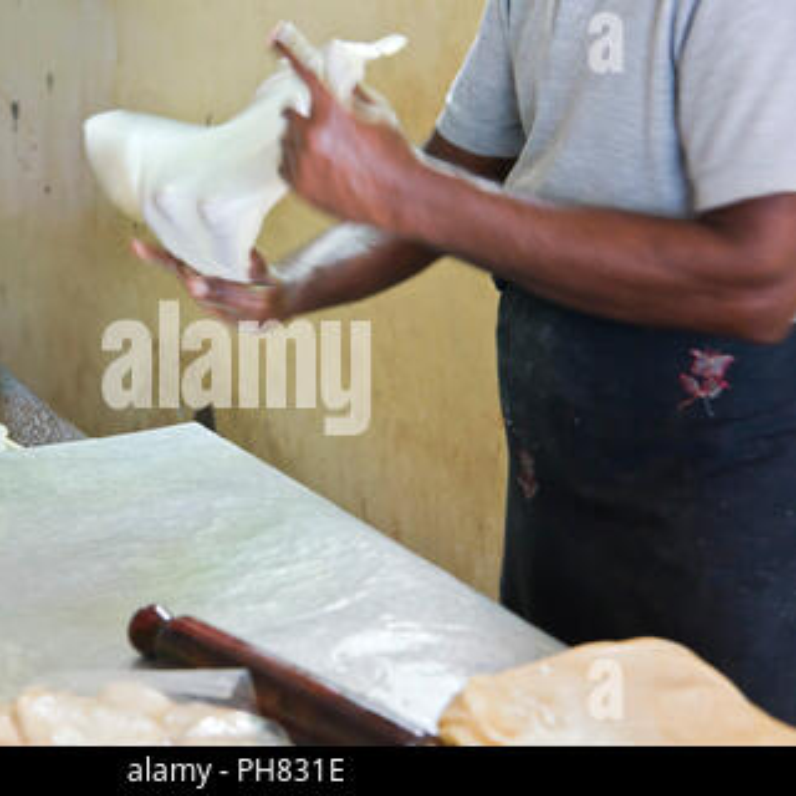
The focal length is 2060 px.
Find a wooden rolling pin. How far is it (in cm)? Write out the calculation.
Pixel: (272, 685)
Opposite edges: (133, 620), (436, 745)
Span in pixels = √((436 − 133)² + (745 − 620)²) = 328 px
True span ≈ 27.9 cm
Depth = focal length × true span / span in pixels = 2060 × 27.9 / 328 = 175.2 cm
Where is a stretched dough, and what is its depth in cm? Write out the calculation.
Pixel: (222, 160)
Opposite edges: (133, 217), (406, 41)
Span in pixels = √((406 − 133)² + (217 − 41)²) = 325 px
True span ≈ 31.7 cm
Depth = focal length × true span / span in pixels = 2060 × 31.7 / 325 = 200.9 cm
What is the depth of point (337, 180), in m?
1.904
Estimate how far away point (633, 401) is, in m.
2.131
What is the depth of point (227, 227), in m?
2.018
